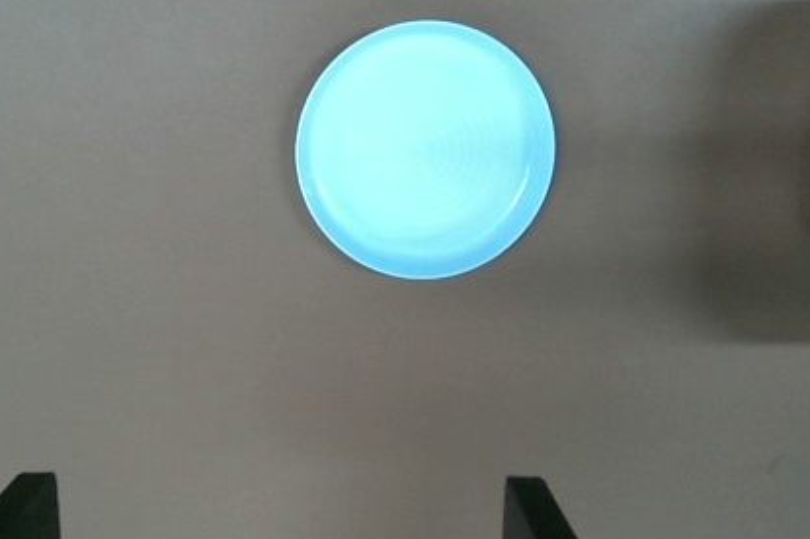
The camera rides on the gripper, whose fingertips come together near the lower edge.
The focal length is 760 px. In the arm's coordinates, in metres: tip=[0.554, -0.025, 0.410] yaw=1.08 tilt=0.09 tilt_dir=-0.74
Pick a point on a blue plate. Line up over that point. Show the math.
Blue plate: at (424, 135)
Where the gripper would land: (325, 224)
Error right in the image ≈ 0.074 m
Error up in the image ≈ 0.063 m
Image right, in the arm's axes = (cos(yaw), sin(yaw)) = (cos(1.08), sin(1.08)) = (0.471, 0.882)
Image up, in the arm's axes = (-sin(yaw), cos(yaw)) = (-0.882, 0.471)
Move = error right · image right + error up · image up = 0.074 · (0.471, 0.882) + 0.063 · (-0.882, 0.471) = (-0.021, 0.095) m
Goal = tip + move = (0.554, -0.025) + (-0.021, 0.095) = (0.533, 0.070) m
Distance to move = √((-0.021)² + 0.095²) = 0.097 m
Lined up before moving (within 0.02 m)? 0.097 ≥ 0.02, so no
